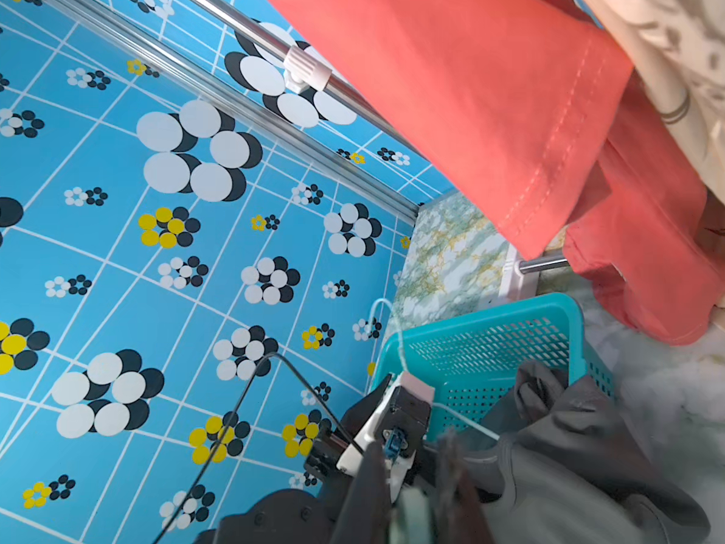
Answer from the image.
Question: The spot at pixel (38,246): more than 2 m from the lens or not?
Answer: no

Question: The spot at pixel (317,247): more than 0.75 m from the lens or not?
Answer: yes

Question: The spot at pixel (680,124): more than 0.2 m from the lens or not?
Answer: no

Question: The spot at pixel (287,372): more than 1.5 m from the lens or not?
Answer: no

Question: The spot at pixel (263,303): more than 1.9 m from the lens or not?
Answer: no

Question: The spot at pixel (472,508): more than 0.04 m from the lens or not?
Answer: yes

Question: How far does the camera sit from the spot at pixel (84,299)?
Answer: 0.744 m or so.

Question: What is the true 3D distance from the spot at pixel (84,299) to the spot at pixel (287,372)?
Answer: About 0.382 m.

